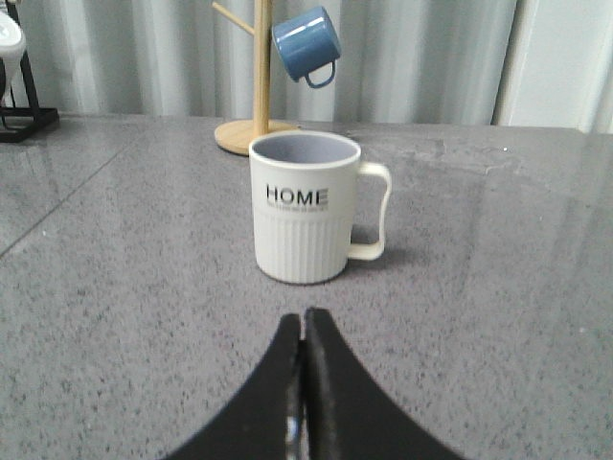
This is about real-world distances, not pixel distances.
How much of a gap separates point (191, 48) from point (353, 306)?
57.7cm

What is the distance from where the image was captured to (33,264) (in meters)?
0.372

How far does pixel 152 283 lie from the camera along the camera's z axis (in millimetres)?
357

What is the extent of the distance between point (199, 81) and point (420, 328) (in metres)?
0.609

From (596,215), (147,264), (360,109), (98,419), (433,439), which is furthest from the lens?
(360,109)

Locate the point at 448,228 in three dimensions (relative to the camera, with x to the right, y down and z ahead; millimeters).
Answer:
(139, 9, 453)

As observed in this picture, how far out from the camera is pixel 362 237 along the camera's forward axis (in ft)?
1.419

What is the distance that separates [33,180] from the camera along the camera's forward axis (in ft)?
1.700

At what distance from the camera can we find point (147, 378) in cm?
27.4

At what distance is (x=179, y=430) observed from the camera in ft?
0.803

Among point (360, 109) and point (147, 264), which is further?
point (360, 109)

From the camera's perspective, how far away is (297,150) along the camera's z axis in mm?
387

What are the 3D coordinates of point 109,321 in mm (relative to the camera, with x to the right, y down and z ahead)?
(-129, 68, 316)

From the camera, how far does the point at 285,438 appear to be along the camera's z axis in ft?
0.214

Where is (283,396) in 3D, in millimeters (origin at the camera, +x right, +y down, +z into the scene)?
(-3, 29, 77)

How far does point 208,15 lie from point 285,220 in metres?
0.530

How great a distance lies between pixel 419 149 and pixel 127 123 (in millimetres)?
436

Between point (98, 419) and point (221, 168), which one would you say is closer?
point (98, 419)

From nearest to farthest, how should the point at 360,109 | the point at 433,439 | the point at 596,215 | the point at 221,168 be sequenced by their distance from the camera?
the point at 433,439, the point at 596,215, the point at 221,168, the point at 360,109

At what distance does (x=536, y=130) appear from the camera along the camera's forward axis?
2.477ft

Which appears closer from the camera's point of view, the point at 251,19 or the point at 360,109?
the point at 251,19

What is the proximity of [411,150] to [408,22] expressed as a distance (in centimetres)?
22.2

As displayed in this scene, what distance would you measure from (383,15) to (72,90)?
1.678 feet
